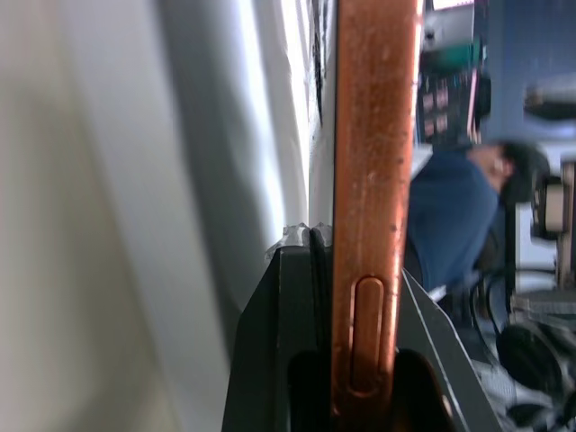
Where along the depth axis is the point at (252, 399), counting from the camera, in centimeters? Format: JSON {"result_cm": 5.6}
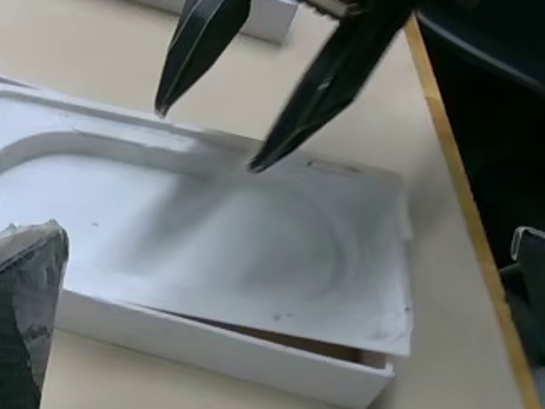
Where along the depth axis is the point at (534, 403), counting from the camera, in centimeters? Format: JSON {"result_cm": 24.7}
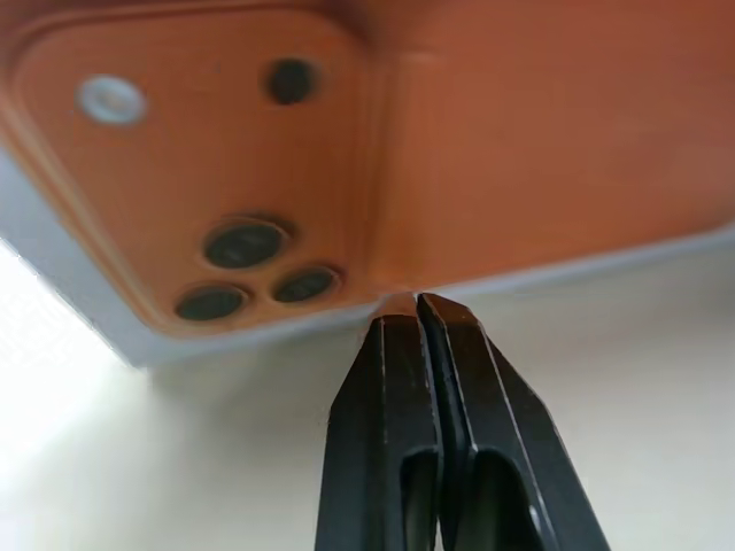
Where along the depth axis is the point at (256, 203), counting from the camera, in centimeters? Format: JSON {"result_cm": 7.2}
